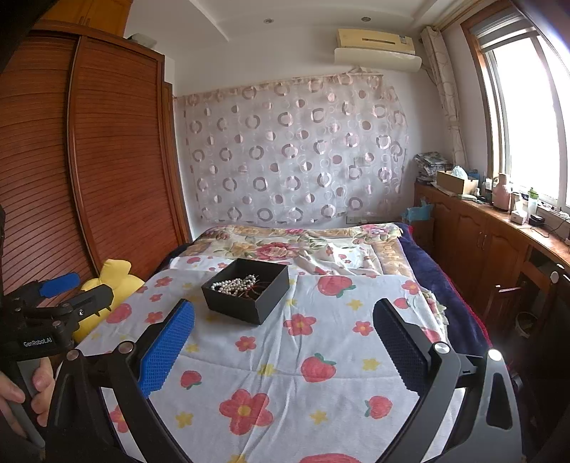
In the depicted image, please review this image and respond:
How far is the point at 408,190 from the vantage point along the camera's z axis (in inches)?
77.08

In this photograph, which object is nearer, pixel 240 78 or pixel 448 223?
pixel 448 223

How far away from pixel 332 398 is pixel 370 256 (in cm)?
97.1

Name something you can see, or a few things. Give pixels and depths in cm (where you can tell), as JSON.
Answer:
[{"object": "flowered bedspread", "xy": [302, 356], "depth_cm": 29.1}, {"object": "white pearl strand", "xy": [233, 283]}, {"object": "yellow plush toy", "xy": [110, 281], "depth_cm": 60.4}]

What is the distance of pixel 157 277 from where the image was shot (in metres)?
0.542

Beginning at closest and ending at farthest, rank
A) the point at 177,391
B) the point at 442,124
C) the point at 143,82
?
the point at 177,391 → the point at 143,82 → the point at 442,124

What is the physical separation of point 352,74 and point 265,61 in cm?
87.7

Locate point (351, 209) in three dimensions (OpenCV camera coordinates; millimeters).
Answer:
(680, -312, 2139)

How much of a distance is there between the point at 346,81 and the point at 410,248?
1669mm

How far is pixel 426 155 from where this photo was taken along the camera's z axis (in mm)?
1760

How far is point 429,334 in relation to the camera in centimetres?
28.0

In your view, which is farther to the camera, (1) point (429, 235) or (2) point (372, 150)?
(2) point (372, 150)

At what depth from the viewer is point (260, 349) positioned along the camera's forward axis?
311 mm

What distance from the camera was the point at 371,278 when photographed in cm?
46.0

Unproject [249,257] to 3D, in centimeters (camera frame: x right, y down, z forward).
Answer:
(-18.4, 9.1, 116.5)

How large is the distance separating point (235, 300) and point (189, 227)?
7.602 feet

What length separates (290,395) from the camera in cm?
23.0

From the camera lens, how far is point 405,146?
5.865 ft
